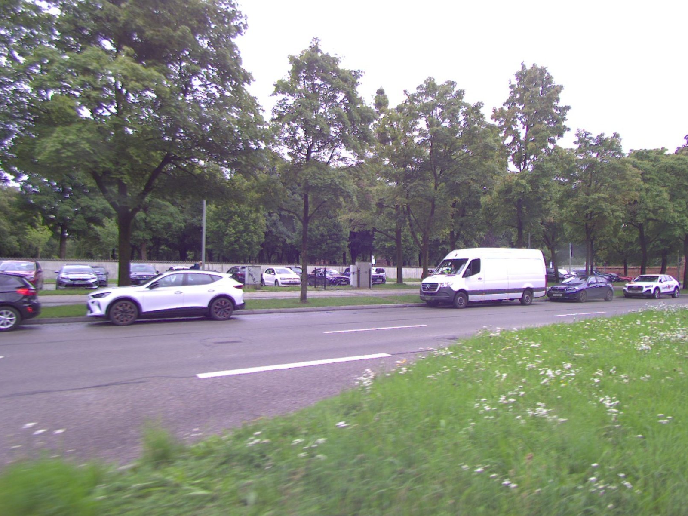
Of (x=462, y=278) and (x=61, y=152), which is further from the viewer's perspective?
(x=462, y=278)

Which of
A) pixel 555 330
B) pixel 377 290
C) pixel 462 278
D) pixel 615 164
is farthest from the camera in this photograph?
pixel 615 164

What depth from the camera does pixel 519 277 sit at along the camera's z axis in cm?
1996

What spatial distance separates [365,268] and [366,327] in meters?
18.4

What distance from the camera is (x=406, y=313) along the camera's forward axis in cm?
1420

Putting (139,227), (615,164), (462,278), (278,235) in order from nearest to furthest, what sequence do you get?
(462,278) → (615,164) → (139,227) → (278,235)

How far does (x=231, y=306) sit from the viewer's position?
13.2 m

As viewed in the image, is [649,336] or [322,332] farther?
[322,332]

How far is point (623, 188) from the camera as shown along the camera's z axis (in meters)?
26.2

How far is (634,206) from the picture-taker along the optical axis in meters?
29.7

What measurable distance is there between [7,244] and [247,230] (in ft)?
191

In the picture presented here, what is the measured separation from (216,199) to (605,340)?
42.0 feet

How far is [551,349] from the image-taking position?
586 cm

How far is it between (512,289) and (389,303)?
5976mm

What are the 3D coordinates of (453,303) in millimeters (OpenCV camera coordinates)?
(4659, 1878, 18017)

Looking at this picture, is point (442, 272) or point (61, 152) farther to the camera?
point (442, 272)

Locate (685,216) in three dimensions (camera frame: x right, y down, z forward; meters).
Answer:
(24.28, -2.83, 30.01)

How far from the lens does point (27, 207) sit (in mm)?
47231

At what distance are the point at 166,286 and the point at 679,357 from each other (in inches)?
458

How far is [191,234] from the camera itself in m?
71.3

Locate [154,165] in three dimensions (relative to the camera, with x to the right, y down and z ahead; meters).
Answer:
(-7.48, -3.50, 16.78)

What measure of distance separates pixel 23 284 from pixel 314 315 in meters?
7.95

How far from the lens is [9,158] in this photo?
12.7 metres
